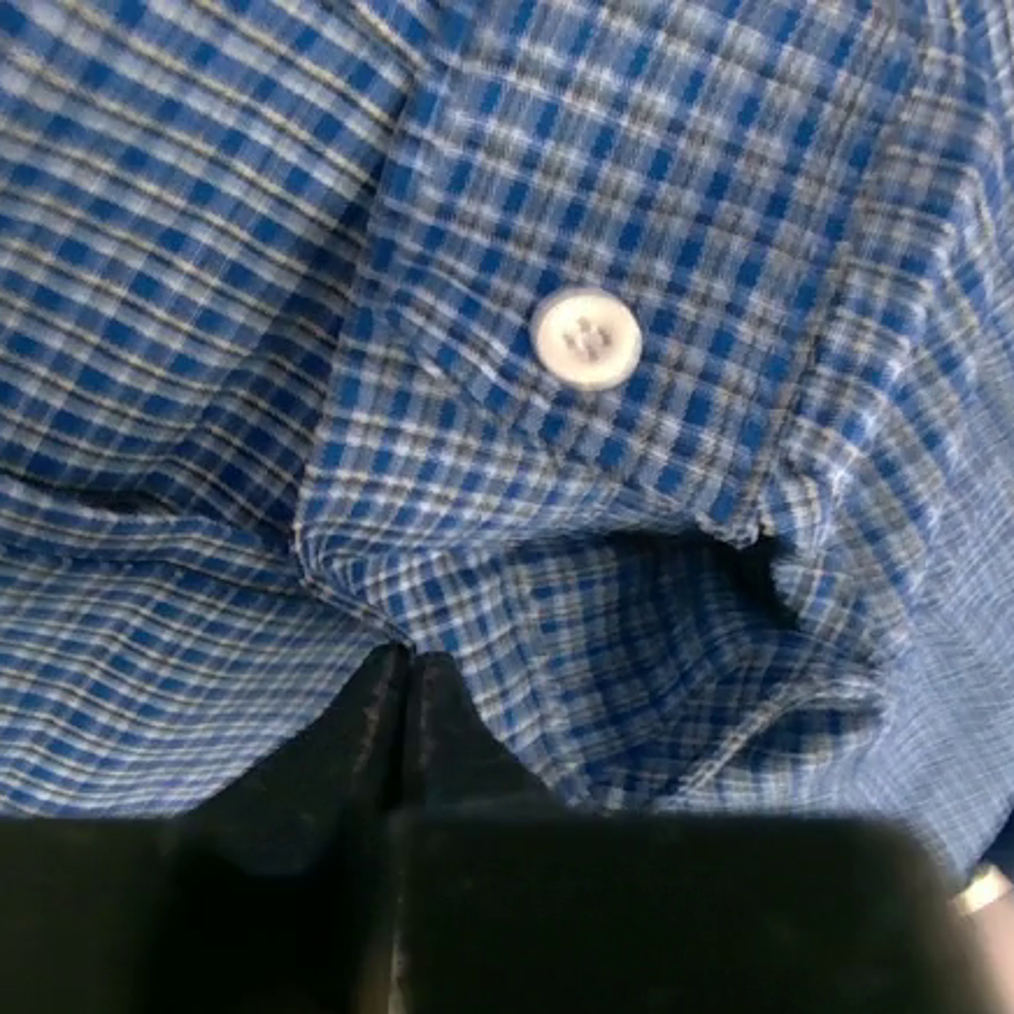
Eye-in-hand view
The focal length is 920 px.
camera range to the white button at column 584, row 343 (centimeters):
12.9
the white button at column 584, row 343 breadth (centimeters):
1.6
